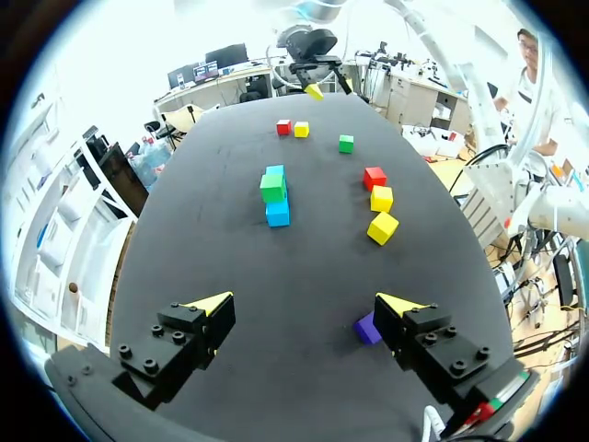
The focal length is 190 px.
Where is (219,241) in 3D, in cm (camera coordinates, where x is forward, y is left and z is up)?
(27.9, 13.0, -2.5)

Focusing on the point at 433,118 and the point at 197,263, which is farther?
the point at 433,118

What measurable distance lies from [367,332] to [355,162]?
322mm

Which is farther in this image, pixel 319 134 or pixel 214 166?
pixel 319 134

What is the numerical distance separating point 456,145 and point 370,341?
246.7 centimetres

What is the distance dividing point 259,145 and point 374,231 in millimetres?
339

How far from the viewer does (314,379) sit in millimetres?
164

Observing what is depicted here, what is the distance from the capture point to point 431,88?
1284 mm

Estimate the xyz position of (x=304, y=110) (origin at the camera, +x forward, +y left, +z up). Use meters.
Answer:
(0.567, -0.002, 0.381)

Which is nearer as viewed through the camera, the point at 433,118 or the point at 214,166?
the point at 214,166

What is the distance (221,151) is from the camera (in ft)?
1.444

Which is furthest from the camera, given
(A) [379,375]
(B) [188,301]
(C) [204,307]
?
(B) [188,301]

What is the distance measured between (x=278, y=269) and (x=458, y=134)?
245.9cm

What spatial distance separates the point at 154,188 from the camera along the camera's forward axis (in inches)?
15.03

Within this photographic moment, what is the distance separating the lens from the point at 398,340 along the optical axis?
2.79 inches

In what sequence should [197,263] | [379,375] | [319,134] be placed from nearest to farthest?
1. [379,375]
2. [197,263]
3. [319,134]

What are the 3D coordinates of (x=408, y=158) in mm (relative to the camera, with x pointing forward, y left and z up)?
(390, -246, 156)

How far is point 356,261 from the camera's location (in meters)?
0.251

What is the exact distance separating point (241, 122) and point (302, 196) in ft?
1.349

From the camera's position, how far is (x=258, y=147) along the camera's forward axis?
0.434 m

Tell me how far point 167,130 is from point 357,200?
2264 millimetres

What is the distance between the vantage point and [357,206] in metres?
0.308

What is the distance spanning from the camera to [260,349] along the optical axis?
0.187m
